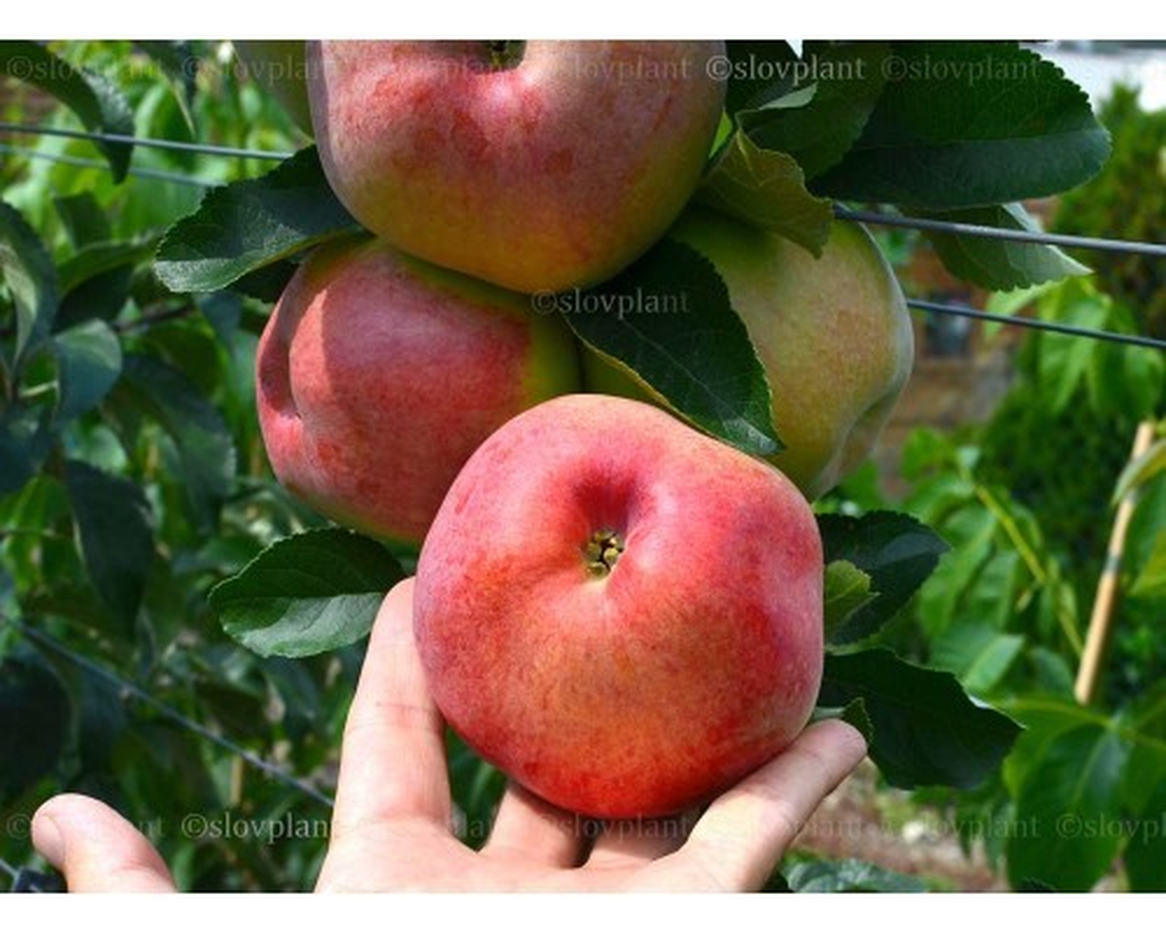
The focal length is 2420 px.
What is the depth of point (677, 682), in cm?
48.7
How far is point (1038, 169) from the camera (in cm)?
54.3
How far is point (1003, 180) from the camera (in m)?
0.545
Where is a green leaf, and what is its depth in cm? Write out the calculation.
Position in the image: (971, 131)
Edges: (815, 183), (1092, 115)
Size in pixels = sqrt((1092 - 815)^2 + (183 - 115)^2) = 285 px
True size: about 6.5 cm
Distance = focal length * true size / size in pixels = 2420 * 6.5 / 285 = 55.2 cm
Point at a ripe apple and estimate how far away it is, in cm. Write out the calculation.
Position in the image: (619, 609)
Edges: (483, 446), (759, 763)
Size in pixels = sqrt((759 - 483)^2 + (763 - 446)^2) = 420 px
True size: about 8.6 cm
Distance = focal length * true size / size in pixels = 2420 * 8.6 / 420 = 49.6 cm
